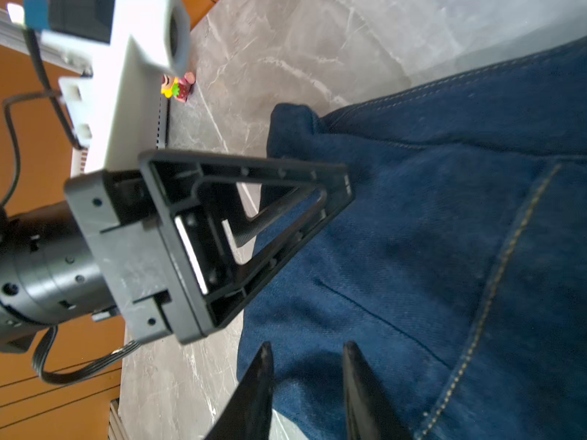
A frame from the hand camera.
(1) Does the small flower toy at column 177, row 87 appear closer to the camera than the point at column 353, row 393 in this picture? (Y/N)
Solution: N
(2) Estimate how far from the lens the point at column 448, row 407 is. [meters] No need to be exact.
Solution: The point at column 448, row 407 sits about 0.12 meters away.
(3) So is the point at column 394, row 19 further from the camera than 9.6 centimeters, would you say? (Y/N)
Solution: Y
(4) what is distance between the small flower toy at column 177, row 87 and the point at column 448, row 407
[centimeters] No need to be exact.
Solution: It's about 45 centimeters.
